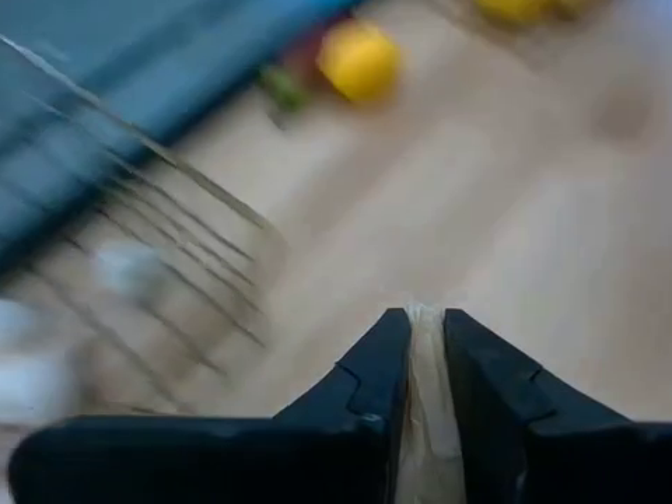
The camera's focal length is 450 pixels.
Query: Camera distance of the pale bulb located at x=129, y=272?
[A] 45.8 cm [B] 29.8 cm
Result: [B] 29.8 cm
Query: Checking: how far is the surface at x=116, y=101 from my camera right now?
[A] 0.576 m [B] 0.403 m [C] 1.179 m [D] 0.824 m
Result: [B] 0.403 m
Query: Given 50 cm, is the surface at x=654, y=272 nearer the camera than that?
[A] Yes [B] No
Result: [A] Yes
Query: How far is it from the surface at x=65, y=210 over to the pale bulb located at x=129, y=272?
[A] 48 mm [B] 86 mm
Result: [B] 86 mm
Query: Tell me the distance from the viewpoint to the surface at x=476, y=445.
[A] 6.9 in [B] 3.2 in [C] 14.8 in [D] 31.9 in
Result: [B] 3.2 in
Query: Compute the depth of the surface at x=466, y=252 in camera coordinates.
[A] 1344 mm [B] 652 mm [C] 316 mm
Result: [C] 316 mm
